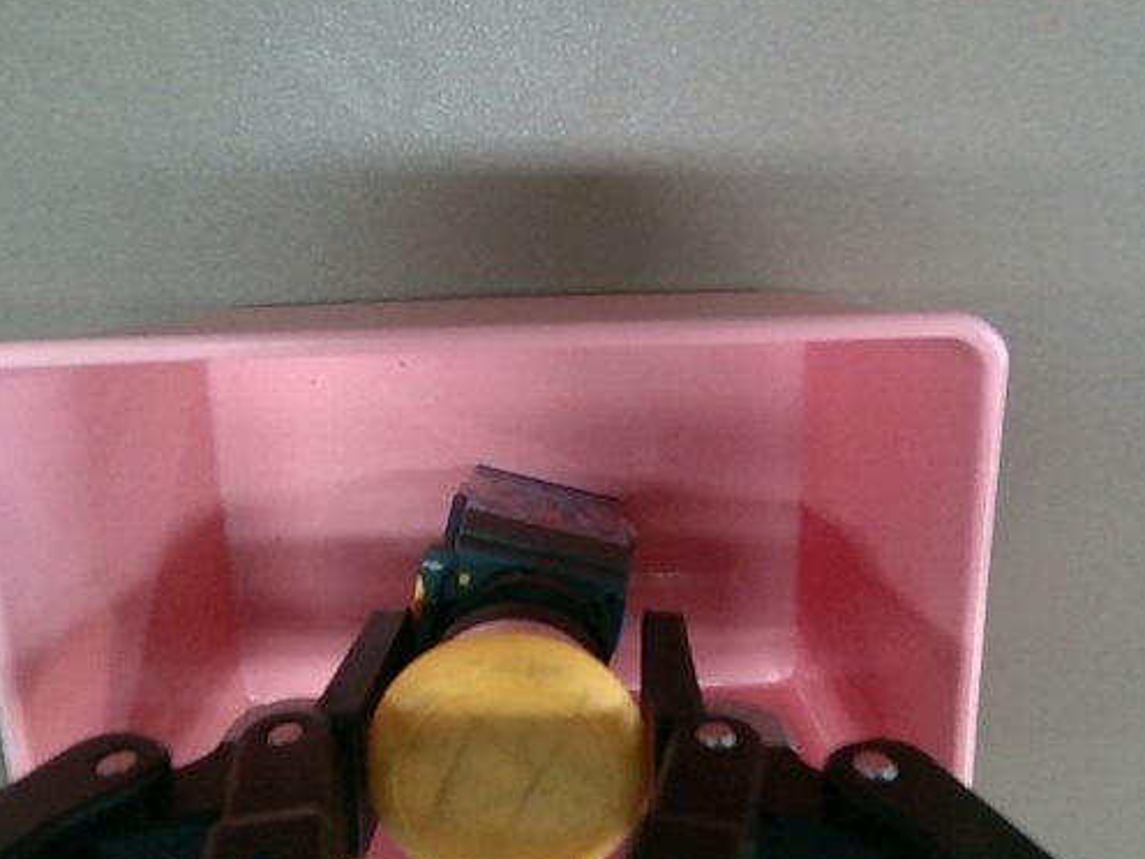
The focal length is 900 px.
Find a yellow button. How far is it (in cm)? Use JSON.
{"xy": [506, 735], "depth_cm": 12.2}
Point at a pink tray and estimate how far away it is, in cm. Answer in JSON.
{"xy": [195, 499], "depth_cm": 18.1}
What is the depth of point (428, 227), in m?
0.185
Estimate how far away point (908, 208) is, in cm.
19.0
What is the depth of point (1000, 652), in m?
0.213
